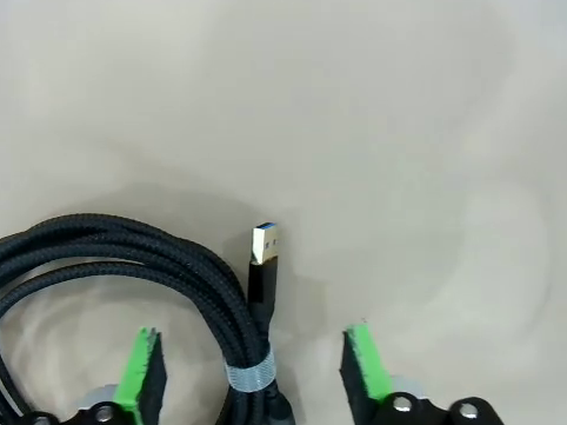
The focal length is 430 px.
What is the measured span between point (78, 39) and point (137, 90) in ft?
0.095

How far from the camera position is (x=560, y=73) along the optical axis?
0.160 m

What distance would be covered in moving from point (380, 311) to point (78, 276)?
4.50 inches

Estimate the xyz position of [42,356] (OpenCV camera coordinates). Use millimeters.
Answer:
(-96, 57, 145)

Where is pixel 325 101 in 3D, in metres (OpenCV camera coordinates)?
(0.015, -0.039, 0.146)

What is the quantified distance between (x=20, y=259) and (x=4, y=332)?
4.5cm

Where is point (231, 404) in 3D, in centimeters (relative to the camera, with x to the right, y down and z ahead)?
(-1.9, 7.3, 15.0)

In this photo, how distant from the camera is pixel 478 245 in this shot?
6.55 inches

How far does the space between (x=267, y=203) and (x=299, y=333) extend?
5.2cm

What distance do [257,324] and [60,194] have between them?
0.083m

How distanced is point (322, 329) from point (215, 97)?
0.095 m

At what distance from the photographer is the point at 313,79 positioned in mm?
144

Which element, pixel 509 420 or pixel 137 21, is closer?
pixel 137 21

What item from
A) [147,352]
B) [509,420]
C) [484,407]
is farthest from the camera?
[509,420]

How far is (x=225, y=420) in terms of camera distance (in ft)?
0.501

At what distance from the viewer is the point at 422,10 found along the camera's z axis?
145 millimetres

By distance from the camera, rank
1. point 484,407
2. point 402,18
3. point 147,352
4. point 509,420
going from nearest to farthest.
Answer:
point 484,407
point 147,352
point 402,18
point 509,420

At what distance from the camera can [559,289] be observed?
0.592 ft

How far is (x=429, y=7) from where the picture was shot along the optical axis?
145 millimetres

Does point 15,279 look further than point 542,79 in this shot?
No

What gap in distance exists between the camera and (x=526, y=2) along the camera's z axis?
0.151 metres

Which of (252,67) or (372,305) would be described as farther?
(372,305)

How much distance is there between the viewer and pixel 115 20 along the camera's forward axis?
0.422 ft
